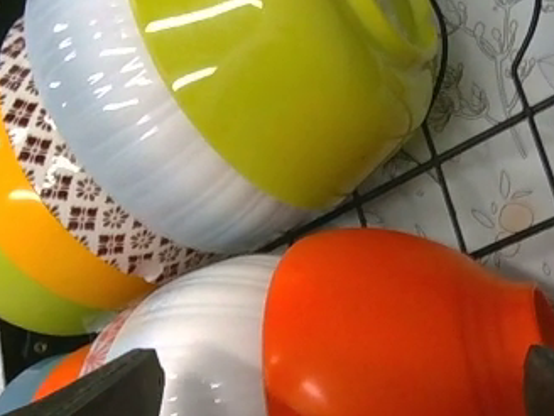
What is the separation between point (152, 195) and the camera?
8.09 inches

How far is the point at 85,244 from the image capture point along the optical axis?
0.746 ft

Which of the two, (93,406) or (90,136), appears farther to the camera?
(90,136)

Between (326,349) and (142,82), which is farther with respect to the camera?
(142,82)

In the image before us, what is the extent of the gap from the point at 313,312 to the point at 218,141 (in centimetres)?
6.3

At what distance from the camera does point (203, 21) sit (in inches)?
7.21

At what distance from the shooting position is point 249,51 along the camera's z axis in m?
0.181

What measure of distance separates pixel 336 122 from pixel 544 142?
0.086 meters

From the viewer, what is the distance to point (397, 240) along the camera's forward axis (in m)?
0.172

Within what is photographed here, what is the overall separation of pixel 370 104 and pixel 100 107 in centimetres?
7.6

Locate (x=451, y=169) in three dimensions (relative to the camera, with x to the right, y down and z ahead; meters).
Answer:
(0.067, -0.014, 0.251)

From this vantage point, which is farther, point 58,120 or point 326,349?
point 58,120

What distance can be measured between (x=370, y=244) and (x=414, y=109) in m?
0.058

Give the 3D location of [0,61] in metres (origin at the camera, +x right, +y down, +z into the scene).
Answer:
(-0.089, -0.047, 0.230)

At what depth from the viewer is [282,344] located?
15.1cm

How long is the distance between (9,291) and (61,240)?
4.2cm

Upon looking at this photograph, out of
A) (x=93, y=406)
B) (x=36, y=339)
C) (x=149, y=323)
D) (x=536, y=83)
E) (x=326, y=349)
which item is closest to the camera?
(x=93, y=406)

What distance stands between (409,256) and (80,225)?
114 mm

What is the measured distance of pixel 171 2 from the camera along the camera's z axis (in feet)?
0.609

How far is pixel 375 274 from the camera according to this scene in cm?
15.7

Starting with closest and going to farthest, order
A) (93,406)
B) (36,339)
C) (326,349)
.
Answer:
(93,406)
(326,349)
(36,339)

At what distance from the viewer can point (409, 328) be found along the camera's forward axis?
14.6cm

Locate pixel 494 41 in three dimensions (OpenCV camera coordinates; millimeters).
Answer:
(81, -62, 246)
